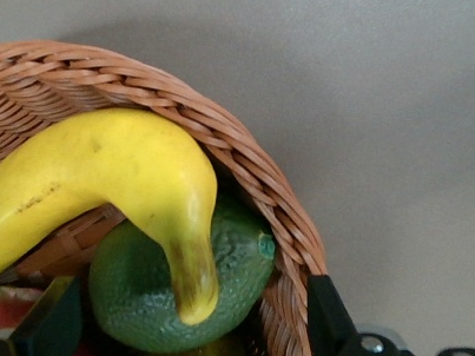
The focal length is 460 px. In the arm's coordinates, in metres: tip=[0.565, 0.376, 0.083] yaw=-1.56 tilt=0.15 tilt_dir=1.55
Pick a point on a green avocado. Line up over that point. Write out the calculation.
Green avocado: pixel (138, 294)
Spot straight below the gripper: (193, 289)
Offset right in the image ≈ -0.021 m
Offset up in the image ≈ -0.005 m
Image right, in the arm's axes = (cos(yaw), sin(yaw)) = (cos(-1.56), sin(-1.56)) = (0.011, -1.000)
Image up, in the arm's axes = (-sin(yaw), cos(yaw)) = (1.000, 0.011)
Move = offset right * image right + offset up * image up = -0.021 * (0.011, -1.000) + (-0.005) * (1.000, 0.011) = (-0.005, 0.021) m
New position = tip + move = (0.565, 0.376) + (-0.005, 0.021) = (0.560, 0.397) m
Length of the move = sqrt((-0.005)^2 + 0.021^2) = 0.022 m
Lined up to begin with (within 0.02 m)? 0.022 >= 0.02, so no
